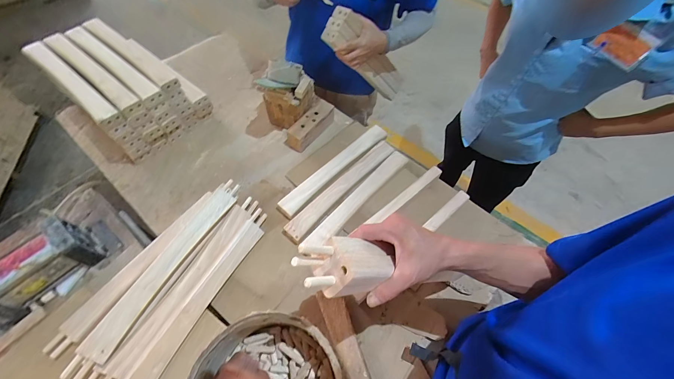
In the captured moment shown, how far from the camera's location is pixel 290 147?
81.3 cm

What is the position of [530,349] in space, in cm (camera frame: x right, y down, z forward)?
(19.2, 15.8, 28.9)

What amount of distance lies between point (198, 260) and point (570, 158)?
1879mm

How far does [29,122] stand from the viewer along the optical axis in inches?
59.17

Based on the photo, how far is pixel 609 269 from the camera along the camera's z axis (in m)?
0.272

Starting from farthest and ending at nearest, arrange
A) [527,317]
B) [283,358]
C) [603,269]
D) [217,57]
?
1. [217,57]
2. [283,358]
3. [527,317]
4. [603,269]

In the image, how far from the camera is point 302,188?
722mm

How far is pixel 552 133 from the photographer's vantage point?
807 millimetres

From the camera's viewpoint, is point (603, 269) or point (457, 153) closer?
point (603, 269)

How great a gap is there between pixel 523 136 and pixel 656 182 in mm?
1347

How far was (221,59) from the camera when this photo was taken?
1.001 metres

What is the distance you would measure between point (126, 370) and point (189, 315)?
4.73 inches

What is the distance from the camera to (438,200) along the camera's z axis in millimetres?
827

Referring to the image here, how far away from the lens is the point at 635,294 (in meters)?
0.229

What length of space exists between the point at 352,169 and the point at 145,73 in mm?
551

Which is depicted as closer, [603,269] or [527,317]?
[603,269]

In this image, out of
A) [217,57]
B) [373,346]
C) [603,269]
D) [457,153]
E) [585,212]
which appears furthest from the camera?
[585,212]

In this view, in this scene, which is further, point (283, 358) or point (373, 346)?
point (373, 346)

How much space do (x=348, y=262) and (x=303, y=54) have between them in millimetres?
717

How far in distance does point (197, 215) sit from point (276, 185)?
20.0 centimetres

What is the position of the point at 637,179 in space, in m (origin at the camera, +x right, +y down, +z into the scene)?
(1.591, -0.055, 1.549)

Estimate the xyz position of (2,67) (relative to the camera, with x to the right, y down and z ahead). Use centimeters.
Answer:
(-205.5, -75.2, 179.4)

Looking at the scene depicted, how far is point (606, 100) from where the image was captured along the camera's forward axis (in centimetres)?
70.1
